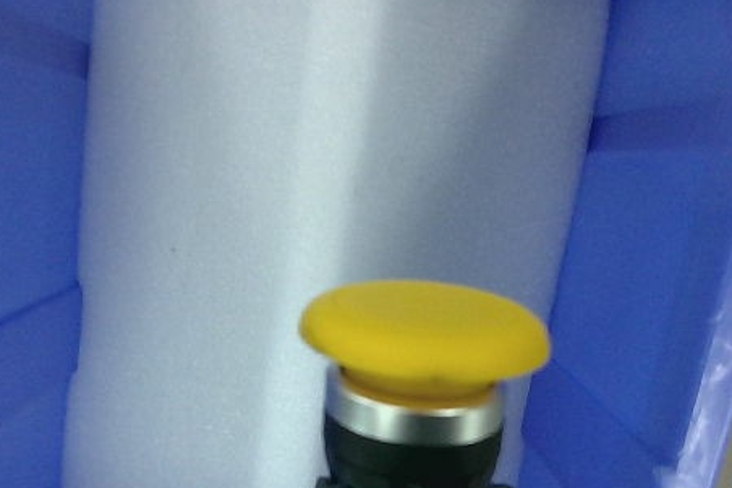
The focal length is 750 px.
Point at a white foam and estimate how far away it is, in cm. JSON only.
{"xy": [305, 130], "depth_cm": 26.3}
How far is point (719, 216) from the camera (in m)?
0.176
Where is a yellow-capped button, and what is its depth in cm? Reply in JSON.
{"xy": [413, 341], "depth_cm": 12.3}
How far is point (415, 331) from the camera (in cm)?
12.5
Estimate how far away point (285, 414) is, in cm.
28.9
